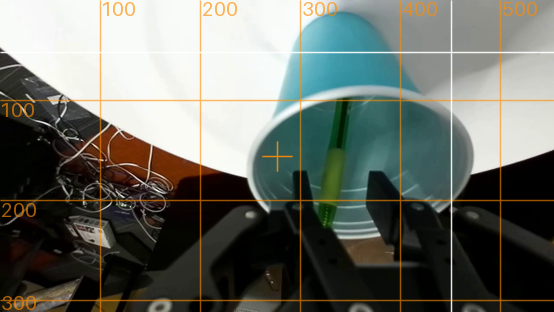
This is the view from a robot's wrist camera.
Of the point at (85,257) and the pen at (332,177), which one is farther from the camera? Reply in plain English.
The point at (85,257).

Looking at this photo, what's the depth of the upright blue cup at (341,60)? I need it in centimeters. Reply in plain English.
It's roughly 13.9 centimetres from the lens.

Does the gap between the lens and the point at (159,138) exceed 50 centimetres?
nope

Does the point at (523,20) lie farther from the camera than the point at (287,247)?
yep

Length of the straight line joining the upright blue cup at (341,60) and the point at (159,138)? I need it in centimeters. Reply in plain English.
Looks like 20.7 centimetres.

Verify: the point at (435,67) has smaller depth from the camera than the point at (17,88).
yep

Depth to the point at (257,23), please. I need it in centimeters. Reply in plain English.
It's roughly 21.3 centimetres from the lens.

